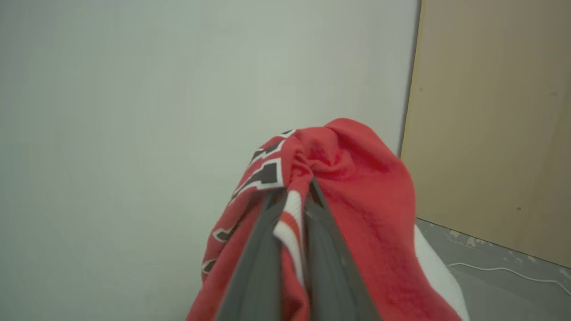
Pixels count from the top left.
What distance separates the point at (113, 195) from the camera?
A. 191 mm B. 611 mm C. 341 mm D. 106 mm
C. 341 mm
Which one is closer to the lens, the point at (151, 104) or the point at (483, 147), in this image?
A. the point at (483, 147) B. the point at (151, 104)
B. the point at (151, 104)
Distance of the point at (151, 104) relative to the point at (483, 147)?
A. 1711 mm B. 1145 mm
B. 1145 mm
